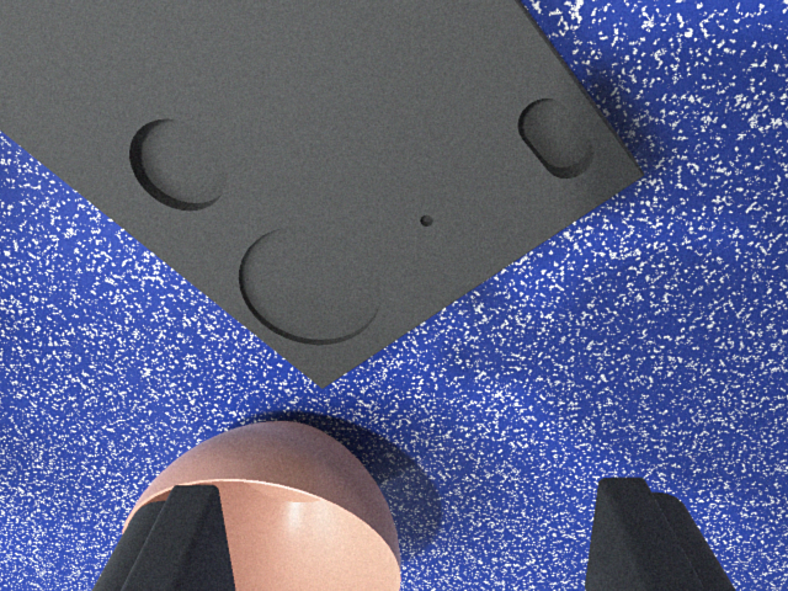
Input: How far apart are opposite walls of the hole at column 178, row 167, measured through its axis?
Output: 30mm
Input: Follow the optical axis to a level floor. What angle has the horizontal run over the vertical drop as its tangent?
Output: 35°
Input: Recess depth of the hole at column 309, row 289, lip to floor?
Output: 3mm
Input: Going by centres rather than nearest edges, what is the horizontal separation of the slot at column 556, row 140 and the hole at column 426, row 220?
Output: 46mm
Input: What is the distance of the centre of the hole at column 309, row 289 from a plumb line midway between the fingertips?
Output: 66mm
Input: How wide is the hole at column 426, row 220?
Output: 4mm
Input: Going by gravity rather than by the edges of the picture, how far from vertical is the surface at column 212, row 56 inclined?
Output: 90°
